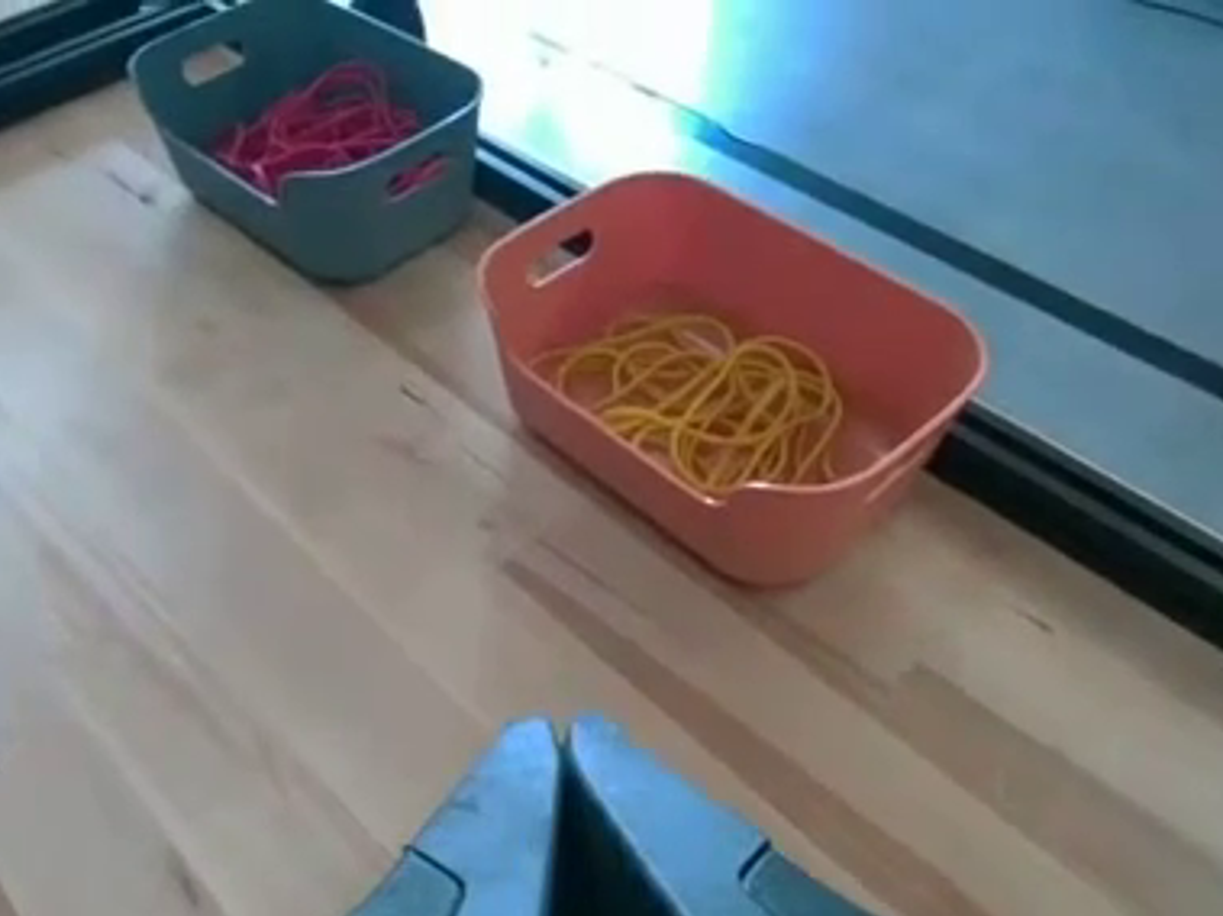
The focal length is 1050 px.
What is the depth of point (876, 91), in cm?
213.0
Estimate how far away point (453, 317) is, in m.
0.43
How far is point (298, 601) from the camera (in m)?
0.35
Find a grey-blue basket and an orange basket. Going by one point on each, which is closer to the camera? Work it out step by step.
Grey-blue basket: pixel (304, 130), depth ≈ 46.8 cm
Orange basket: pixel (727, 369), depth ≈ 36.8 cm
Comparison: 36.8 < 46.8
Closer to the camera: orange basket
